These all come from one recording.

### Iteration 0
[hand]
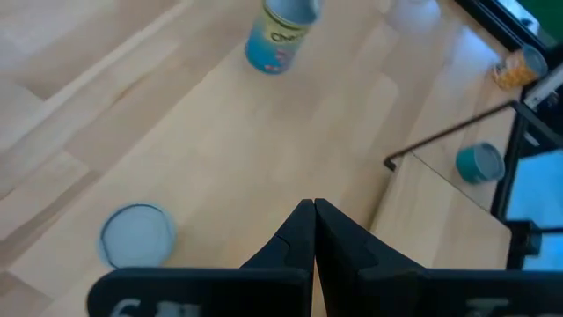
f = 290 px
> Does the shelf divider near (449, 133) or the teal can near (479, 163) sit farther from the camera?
teal can
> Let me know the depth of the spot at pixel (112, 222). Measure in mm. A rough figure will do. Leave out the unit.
253
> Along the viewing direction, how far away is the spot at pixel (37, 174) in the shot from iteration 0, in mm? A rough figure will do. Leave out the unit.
270

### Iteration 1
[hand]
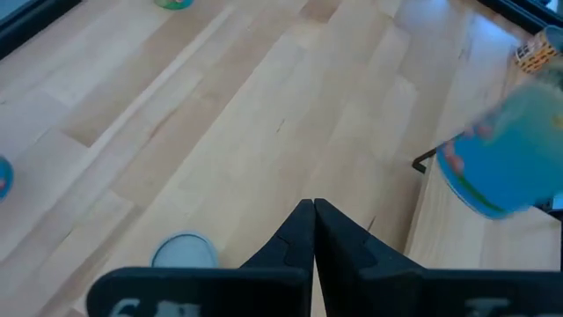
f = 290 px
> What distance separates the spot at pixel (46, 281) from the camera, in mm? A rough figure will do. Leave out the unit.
267
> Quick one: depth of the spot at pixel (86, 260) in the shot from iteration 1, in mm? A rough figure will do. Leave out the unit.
280
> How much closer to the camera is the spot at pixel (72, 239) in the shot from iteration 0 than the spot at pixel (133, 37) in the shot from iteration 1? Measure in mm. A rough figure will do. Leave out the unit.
111

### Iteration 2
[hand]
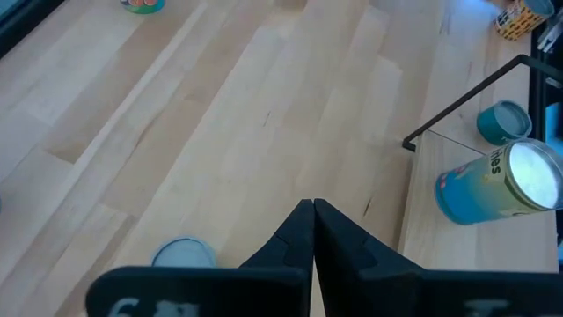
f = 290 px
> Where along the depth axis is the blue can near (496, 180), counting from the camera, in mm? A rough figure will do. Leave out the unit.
267
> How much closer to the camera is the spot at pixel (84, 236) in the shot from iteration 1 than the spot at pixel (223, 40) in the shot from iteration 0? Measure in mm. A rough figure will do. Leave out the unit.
94

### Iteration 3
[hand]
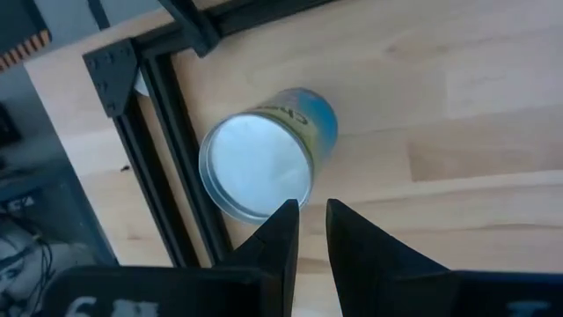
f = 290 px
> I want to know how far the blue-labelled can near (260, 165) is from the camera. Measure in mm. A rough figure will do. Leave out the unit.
154
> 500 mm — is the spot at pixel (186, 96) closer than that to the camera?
yes
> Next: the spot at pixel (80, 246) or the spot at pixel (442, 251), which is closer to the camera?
spot at pixel (442, 251)
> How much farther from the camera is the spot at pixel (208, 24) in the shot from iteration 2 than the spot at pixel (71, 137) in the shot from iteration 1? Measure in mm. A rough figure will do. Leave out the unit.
99
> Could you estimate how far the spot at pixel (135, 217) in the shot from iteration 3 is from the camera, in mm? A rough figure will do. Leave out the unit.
346

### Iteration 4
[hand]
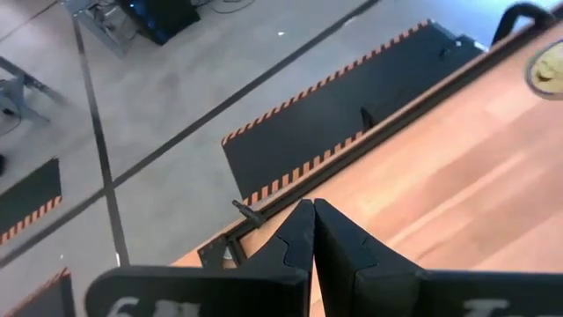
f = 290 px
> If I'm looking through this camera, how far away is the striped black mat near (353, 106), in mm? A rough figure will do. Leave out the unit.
1609
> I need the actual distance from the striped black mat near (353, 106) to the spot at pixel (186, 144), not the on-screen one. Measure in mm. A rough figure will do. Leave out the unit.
1108
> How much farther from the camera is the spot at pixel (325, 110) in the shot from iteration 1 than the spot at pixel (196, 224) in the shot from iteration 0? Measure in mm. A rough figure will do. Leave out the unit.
102
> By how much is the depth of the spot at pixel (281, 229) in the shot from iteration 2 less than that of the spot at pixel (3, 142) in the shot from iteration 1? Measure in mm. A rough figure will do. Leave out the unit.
221

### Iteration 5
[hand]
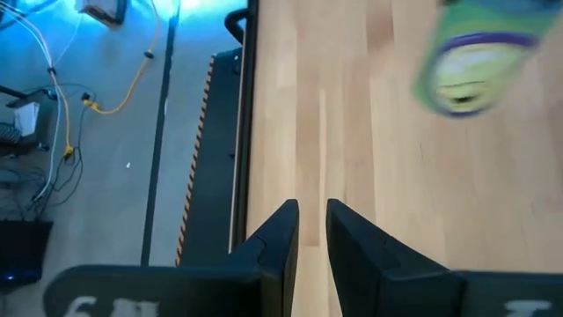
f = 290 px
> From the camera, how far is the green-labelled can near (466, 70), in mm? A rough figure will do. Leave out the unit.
191
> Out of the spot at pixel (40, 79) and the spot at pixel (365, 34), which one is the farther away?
spot at pixel (40, 79)
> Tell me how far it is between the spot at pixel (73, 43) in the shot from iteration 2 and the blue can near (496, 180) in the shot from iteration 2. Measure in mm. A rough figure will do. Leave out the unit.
510
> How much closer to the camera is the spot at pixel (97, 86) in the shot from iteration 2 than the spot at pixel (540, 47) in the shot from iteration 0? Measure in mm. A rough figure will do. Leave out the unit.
276
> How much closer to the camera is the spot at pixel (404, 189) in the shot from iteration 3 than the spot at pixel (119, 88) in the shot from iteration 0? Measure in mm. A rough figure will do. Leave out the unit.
84
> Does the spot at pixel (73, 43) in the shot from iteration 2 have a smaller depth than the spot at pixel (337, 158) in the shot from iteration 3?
no
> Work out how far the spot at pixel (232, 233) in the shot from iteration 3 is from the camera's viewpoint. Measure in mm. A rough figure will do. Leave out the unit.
311
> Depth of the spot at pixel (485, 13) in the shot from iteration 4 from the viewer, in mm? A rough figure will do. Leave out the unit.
1644
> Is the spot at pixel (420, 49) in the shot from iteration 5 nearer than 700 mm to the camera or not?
yes
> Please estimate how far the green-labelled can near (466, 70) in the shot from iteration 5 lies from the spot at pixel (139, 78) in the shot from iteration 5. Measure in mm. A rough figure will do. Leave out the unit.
2503
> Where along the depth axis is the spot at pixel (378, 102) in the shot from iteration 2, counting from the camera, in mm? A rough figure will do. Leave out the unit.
428
